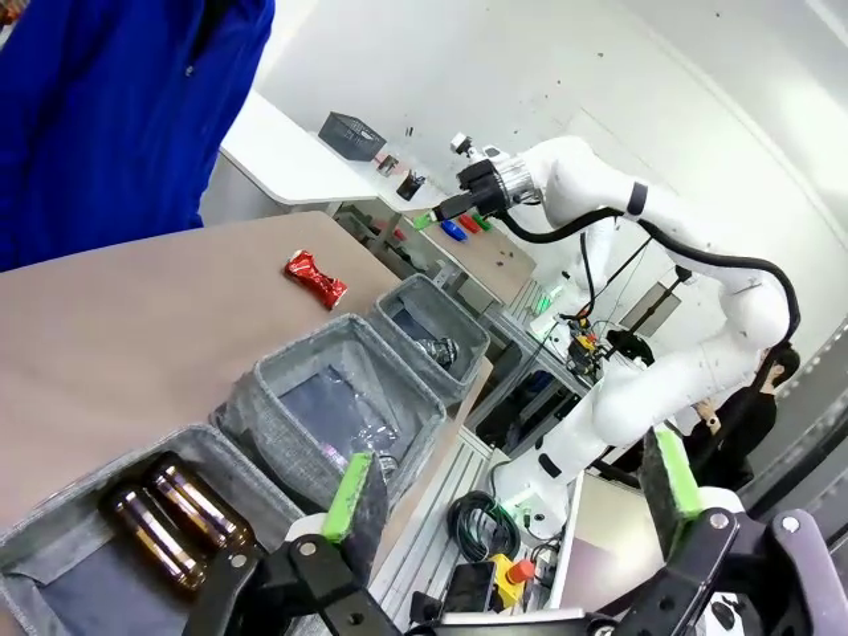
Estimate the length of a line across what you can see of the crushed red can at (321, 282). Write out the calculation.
Real span ≈ 11.8 cm
Edges: (292, 258), (339, 298)
Span in the image = √((339 − 292)² + (298 − 258)²) = 62 px
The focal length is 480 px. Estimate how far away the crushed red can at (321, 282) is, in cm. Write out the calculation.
Distance from the camera = focal length × real span / span in the image = 480 × 11.8 / 62 = 91.4 cm
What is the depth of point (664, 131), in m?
2.623
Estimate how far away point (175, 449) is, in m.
0.427
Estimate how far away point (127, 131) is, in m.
0.537
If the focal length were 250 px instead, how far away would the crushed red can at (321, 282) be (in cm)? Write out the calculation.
Distance from the camera = focal length × real span / span in the image = 250 × 11.8 / 62 = 47.6 cm
